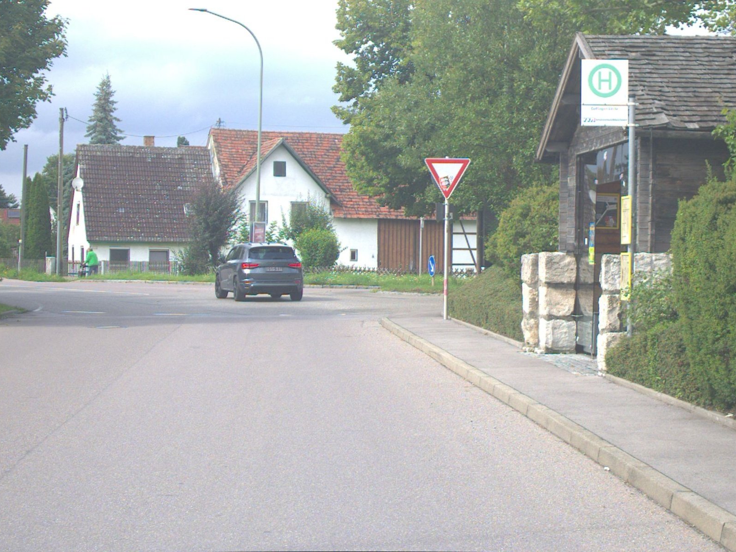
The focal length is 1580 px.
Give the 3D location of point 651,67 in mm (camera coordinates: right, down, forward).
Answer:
(3180, -2322, 17729)

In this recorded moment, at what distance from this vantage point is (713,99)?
55.6ft

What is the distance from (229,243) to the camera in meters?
69.5

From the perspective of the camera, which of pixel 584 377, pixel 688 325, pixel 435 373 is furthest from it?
pixel 435 373

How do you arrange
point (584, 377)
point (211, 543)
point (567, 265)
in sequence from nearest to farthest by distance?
1. point (211, 543)
2. point (584, 377)
3. point (567, 265)

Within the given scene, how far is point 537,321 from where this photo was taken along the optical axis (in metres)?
21.0

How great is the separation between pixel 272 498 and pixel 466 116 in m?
22.5

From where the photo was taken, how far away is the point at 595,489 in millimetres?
9979

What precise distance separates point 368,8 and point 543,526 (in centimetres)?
3945

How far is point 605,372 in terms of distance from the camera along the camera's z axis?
57.4ft

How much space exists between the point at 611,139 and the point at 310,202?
5412cm

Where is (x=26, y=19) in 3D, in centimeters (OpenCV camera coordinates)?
(-701, -524, 3218)

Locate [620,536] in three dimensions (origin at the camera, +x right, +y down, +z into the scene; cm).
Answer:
(133, 136, 836)

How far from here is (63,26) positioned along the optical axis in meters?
32.8

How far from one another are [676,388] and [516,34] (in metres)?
16.3

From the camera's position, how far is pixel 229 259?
69372 mm

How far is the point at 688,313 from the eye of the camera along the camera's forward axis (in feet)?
48.3

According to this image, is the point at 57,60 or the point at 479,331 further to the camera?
the point at 57,60

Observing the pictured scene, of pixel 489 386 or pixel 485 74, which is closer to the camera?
pixel 489 386

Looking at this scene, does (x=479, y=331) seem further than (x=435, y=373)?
Yes

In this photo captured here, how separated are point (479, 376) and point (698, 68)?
166 inches

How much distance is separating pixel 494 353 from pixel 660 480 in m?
11.1

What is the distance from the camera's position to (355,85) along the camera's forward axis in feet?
158
